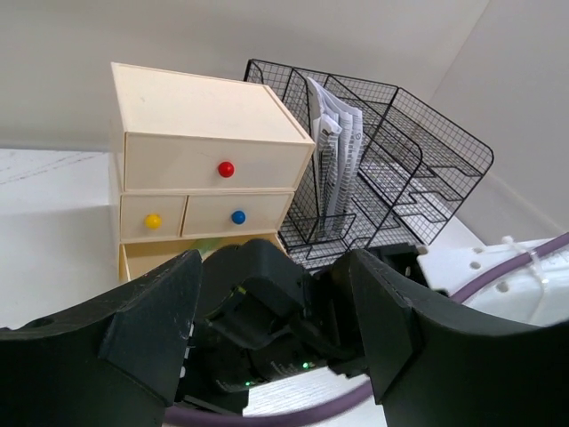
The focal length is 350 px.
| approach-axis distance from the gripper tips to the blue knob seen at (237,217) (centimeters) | 22.0 |
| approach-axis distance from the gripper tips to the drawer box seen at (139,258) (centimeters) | 18.0 |
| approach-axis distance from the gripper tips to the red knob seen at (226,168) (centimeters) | 22.2 |
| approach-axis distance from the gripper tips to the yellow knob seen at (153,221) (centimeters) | 18.2 |
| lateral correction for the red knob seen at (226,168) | left |
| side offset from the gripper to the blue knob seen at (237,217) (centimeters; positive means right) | -6.1 |
